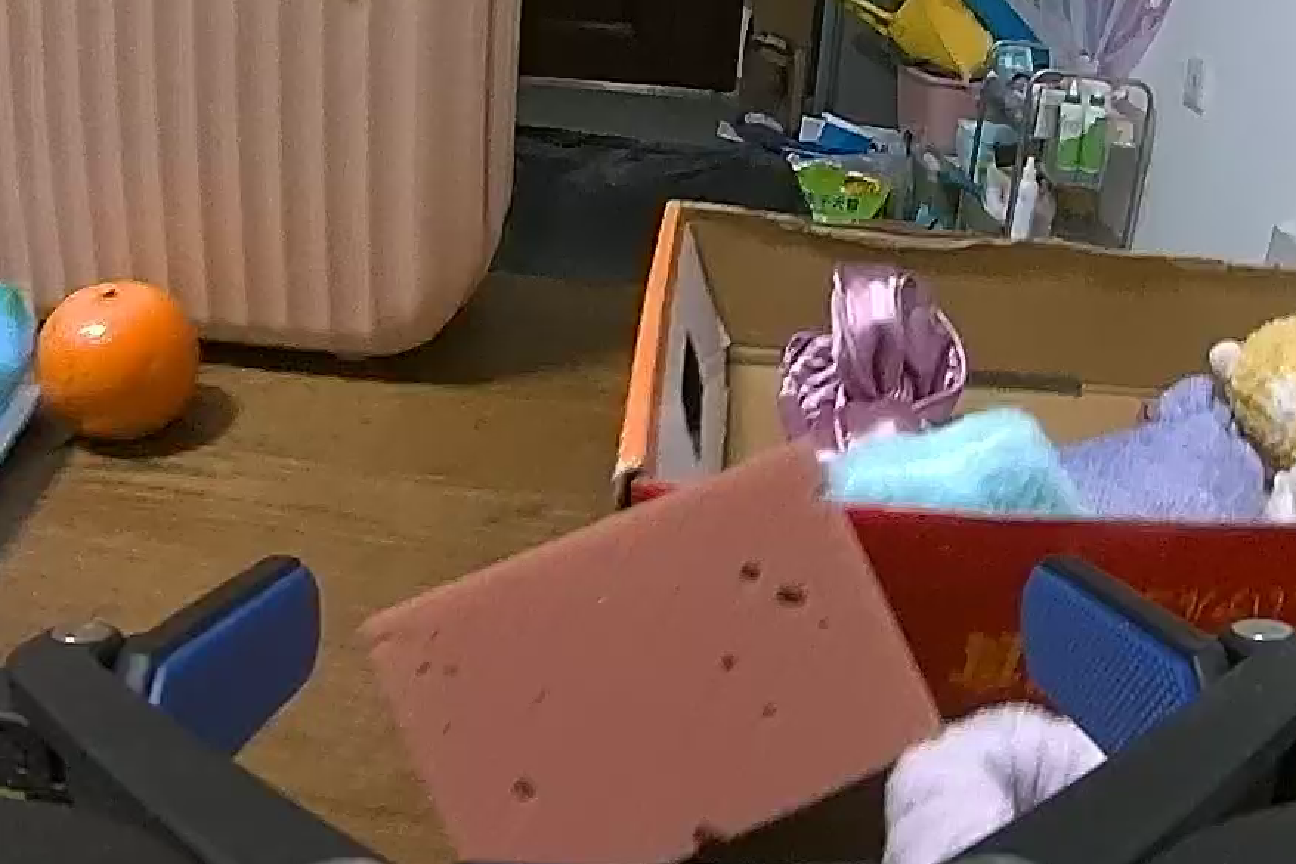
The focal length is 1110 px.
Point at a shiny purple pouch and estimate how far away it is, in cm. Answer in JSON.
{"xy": [874, 352], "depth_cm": 38.3}
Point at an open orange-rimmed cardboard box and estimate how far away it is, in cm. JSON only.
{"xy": [1199, 581], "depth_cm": 25.7}
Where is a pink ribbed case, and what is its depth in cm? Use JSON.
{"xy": [194, 64], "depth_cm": 39.4}
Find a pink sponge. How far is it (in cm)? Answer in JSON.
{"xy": [667, 699], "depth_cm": 20.9}
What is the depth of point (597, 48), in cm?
481.3
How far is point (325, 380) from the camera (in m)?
0.443
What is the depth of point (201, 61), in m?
0.394
